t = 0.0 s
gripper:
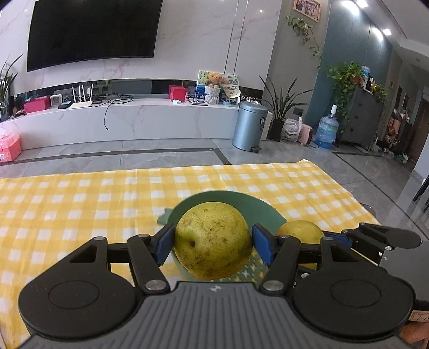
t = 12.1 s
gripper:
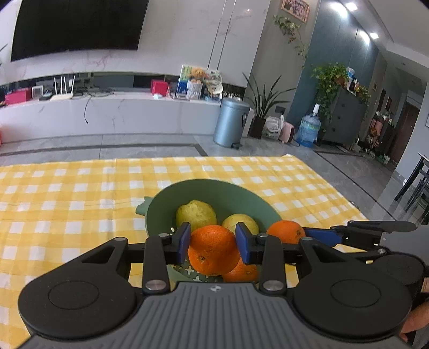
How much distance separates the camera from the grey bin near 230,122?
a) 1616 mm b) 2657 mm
a
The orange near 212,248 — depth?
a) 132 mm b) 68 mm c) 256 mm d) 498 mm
a
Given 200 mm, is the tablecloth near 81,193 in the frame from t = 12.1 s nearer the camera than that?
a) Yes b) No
b
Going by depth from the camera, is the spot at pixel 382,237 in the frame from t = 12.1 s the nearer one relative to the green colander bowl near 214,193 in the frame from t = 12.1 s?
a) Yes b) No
a
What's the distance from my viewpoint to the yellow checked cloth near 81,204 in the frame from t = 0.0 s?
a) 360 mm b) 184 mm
a
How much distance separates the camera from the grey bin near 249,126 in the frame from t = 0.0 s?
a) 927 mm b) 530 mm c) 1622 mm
c
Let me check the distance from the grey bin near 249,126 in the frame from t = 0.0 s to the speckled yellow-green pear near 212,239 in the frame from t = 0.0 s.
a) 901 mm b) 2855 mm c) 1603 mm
c
